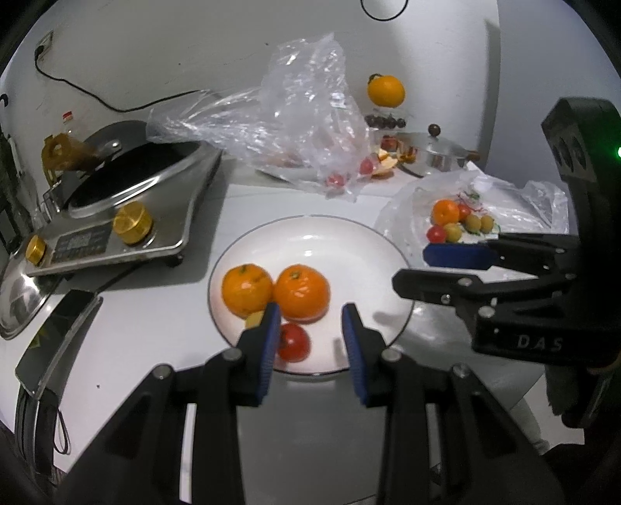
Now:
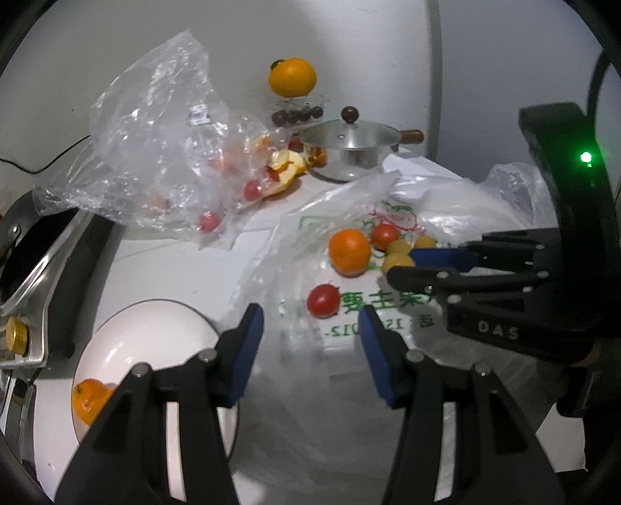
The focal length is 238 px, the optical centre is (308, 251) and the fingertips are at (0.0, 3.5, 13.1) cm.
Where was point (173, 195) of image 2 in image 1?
[314, 153]
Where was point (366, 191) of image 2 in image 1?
[456, 179]
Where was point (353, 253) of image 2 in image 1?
[451, 213]
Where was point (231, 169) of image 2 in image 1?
[357, 147]
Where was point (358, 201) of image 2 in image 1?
[451, 184]
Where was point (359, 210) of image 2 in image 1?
[452, 190]
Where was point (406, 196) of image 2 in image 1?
[479, 188]
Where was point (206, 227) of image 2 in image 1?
[335, 184]
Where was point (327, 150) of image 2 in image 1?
[418, 152]
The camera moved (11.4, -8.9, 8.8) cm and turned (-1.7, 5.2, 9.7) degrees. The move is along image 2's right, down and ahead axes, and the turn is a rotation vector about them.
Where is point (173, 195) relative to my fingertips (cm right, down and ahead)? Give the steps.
Match in image 1: (314, 153)
Lens distortion: too large to triangulate
Depth by eye ≈ 24.9 cm
Right of the camera ≈ -16.3 cm
Down from the camera ≈ -6.7 cm
Offset = (right, down, depth) − fingertips = (-16.3, -6.7, 24.9) − (0.0, 3.5, 13.1) = (-16.3, -10.2, 11.8) cm
Between the fingers? no
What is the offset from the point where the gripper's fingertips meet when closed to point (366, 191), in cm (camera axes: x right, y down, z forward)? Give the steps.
Match in image 1: (456, 179)
Lens distortion: too large to triangulate
Depth by eye ≈ 21.3 cm
Right of the camera ≈ 5.4 cm
Down from the camera ≈ -5.5 cm
Offset = (right, down, depth) − fingertips = (5.4, -5.5, 21.3) − (0.0, 3.5, 13.1) = (5.4, -9.0, 8.2) cm
Between the fingers? no
